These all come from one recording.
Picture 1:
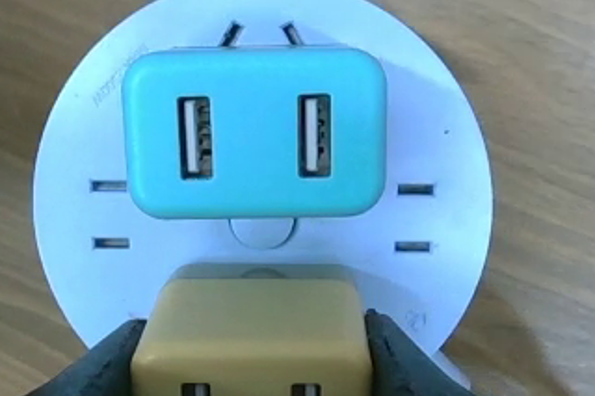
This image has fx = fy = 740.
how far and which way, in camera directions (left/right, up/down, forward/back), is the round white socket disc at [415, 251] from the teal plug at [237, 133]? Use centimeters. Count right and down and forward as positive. [+3.6, +2.0, +3.7]
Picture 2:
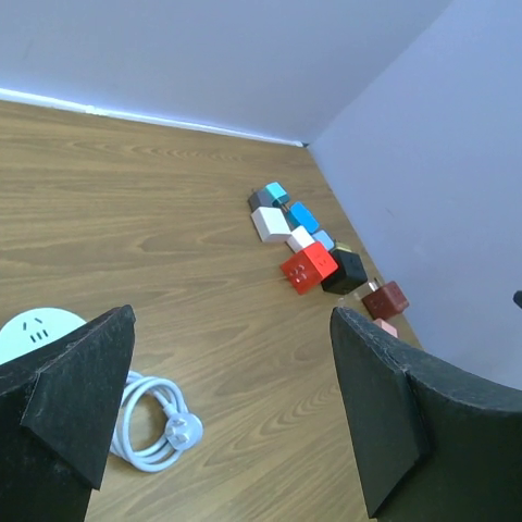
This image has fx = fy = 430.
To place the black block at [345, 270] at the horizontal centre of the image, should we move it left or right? left
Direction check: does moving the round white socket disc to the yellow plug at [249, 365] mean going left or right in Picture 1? left
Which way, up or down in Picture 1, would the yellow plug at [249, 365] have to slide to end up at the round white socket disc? up
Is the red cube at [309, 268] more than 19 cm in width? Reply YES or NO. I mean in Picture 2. NO
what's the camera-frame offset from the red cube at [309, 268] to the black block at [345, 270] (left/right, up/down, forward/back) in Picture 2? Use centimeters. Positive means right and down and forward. [+6.7, +0.4, +4.1]
